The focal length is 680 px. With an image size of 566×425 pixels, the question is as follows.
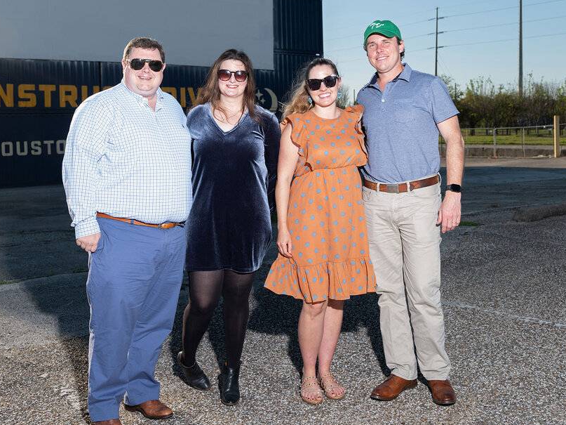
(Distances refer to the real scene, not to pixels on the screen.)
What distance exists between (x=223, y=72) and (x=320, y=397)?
1.75 meters

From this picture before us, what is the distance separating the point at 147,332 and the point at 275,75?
22.4 meters

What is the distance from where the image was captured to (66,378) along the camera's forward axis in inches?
154

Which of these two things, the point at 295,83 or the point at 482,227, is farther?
the point at 482,227

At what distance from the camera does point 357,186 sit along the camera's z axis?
11.5 ft

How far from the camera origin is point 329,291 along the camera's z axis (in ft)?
11.4

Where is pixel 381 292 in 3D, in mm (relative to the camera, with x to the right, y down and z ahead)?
(535, 433, 3695)

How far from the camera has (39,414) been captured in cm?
339

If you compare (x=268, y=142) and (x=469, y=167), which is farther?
(x=469, y=167)

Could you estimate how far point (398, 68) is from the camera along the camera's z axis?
11.8 feet

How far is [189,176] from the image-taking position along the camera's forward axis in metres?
3.26

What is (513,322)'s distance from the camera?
5042mm

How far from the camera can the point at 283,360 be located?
4.25m

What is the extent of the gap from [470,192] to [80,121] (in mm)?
14015

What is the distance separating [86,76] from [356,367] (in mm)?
19365

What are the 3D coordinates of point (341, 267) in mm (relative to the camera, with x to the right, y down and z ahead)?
(297, 279, 3476)

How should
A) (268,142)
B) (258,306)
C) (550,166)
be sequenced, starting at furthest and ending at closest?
(550,166), (258,306), (268,142)

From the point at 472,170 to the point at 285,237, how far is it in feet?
71.0

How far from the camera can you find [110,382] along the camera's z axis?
315cm

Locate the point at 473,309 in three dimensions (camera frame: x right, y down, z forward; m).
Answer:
(1.51, 0.77, 5.41)

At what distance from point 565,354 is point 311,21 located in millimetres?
22785

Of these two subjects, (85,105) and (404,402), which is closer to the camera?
(85,105)

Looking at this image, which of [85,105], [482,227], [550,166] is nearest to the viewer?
[85,105]
